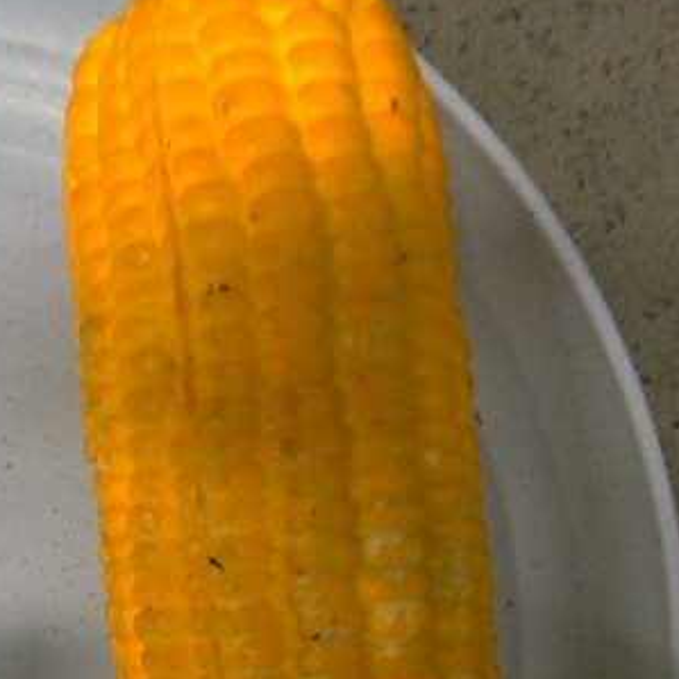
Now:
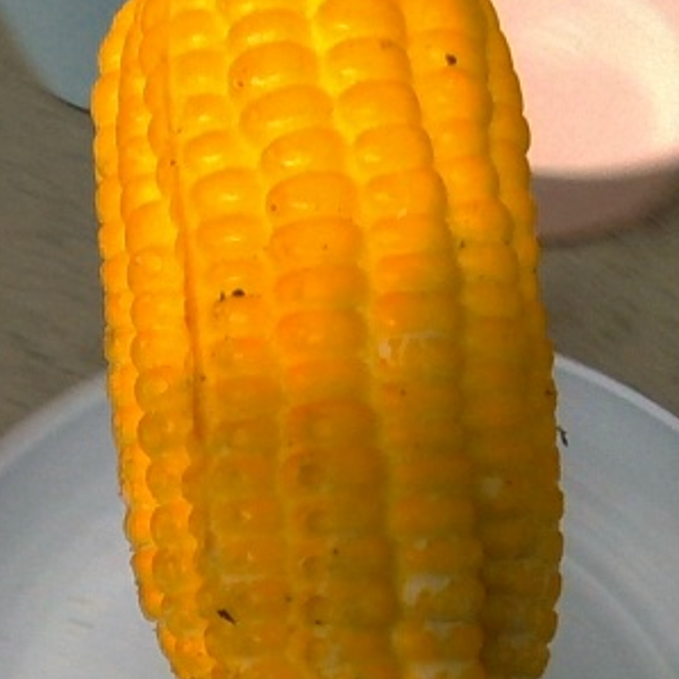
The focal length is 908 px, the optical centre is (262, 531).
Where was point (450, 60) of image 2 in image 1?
moved
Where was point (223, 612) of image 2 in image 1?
moved
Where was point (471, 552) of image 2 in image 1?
moved
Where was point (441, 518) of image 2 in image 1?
moved
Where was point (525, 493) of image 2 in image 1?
moved
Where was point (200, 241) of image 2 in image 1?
moved
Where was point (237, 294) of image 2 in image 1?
moved
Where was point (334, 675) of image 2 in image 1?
moved
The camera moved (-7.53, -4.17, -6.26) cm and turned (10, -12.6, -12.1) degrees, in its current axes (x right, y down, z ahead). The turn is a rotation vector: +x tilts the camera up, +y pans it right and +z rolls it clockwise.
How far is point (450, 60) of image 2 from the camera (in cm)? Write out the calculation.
In image 1: it moved, so can't triangulate
Depth by eye ≈ 8.4 cm
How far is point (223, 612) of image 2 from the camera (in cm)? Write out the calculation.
In image 1: it moved, so can't triangulate
Depth by eye ≈ 8.2 cm
